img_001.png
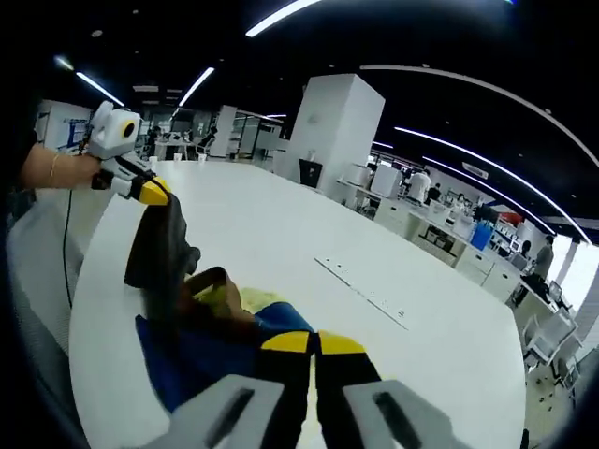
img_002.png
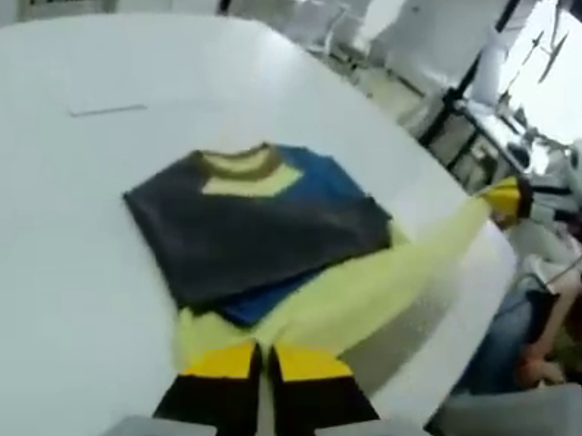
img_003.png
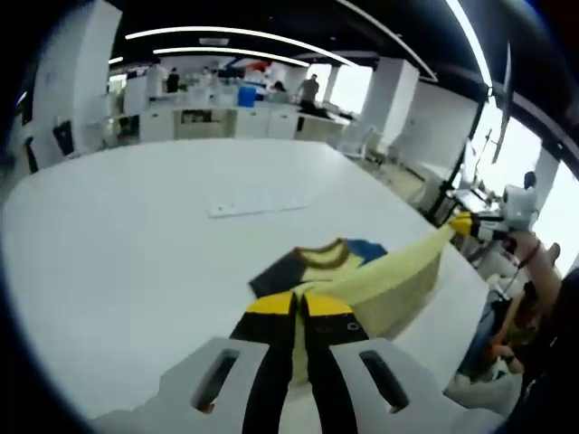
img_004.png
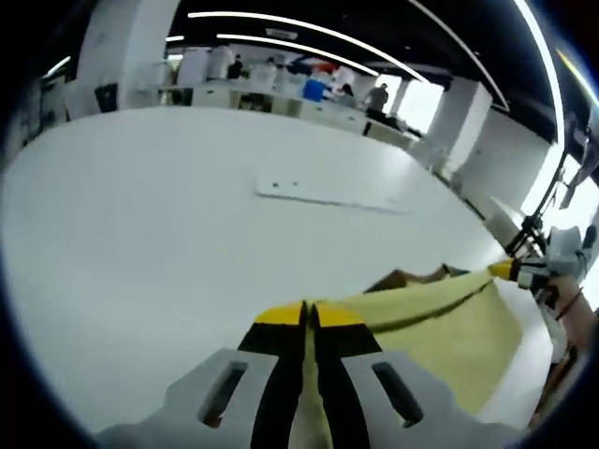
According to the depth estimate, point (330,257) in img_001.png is 0.54 m from the camera.
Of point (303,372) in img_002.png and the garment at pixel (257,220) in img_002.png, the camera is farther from the garment at pixel (257,220) in img_002.png.
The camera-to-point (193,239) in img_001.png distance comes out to 0.43 m.
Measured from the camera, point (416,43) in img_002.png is 3.82 m away.
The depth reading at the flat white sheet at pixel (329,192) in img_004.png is 0.34 m.
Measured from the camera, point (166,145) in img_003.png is 0.73 m away.
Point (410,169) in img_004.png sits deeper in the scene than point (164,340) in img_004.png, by 0.56 m.
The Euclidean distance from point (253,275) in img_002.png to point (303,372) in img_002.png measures 0.22 m.
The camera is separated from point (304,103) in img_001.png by 2.90 m.
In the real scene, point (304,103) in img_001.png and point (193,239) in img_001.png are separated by 3.46 m, point to point.
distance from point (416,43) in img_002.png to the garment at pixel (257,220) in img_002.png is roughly 4.71 m
